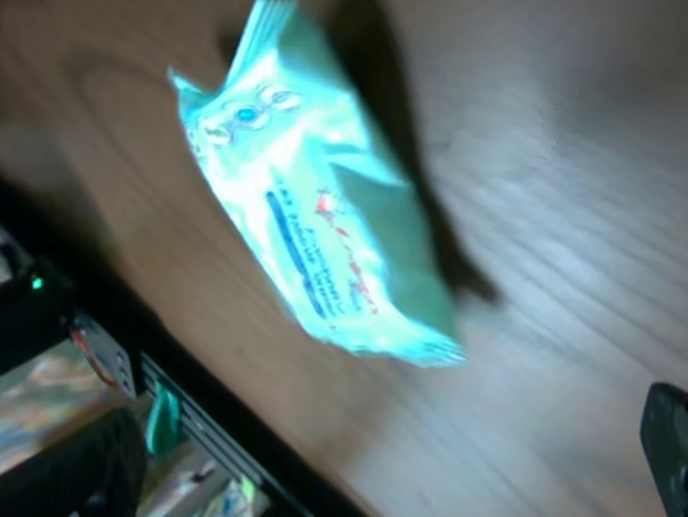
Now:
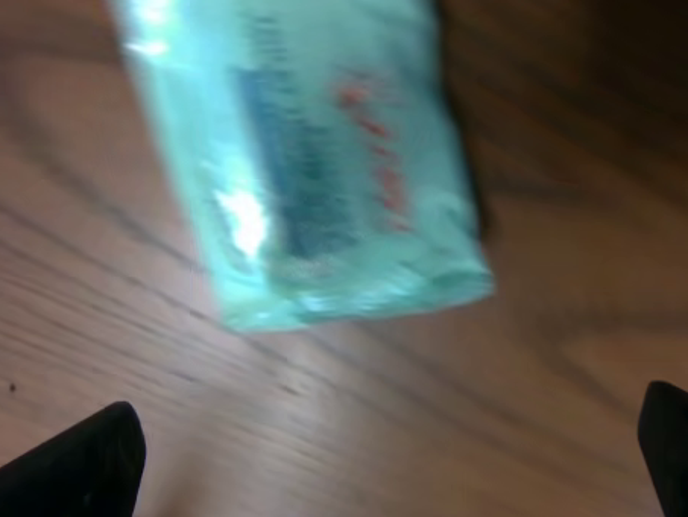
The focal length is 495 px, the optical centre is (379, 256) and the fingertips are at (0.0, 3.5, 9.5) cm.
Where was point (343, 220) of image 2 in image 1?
[335, 297]
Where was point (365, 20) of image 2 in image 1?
[321, 153]
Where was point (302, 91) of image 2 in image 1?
[298, 210]
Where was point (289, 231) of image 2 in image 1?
[312, 298]
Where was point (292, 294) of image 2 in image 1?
[323, 338]
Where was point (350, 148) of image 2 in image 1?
[329, 244]
